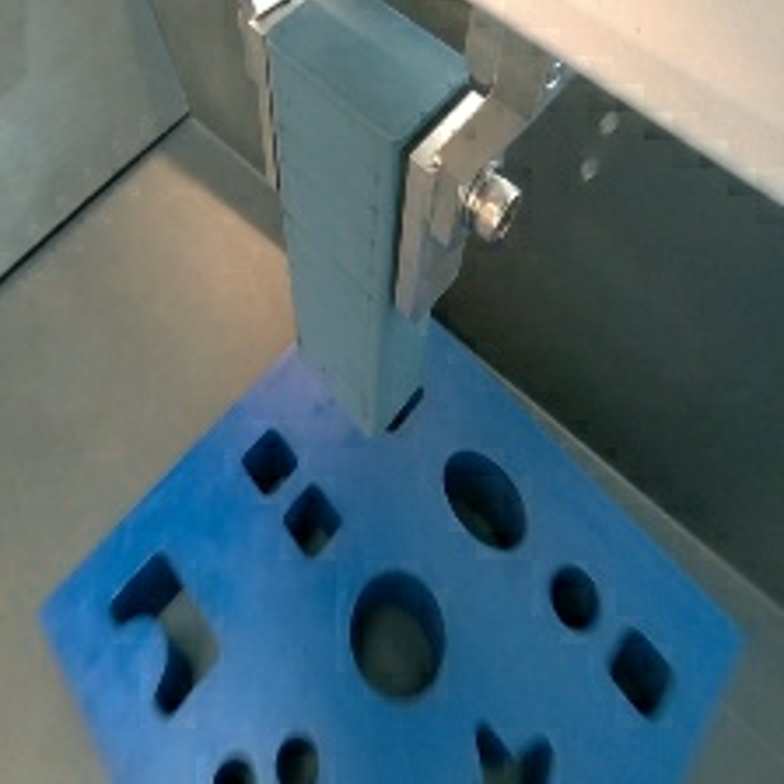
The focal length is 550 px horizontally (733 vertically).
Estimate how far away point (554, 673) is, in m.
0.23
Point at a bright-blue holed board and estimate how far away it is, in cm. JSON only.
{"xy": [232, 628], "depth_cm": 24.7}
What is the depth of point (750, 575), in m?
0.29
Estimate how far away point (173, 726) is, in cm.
23.1
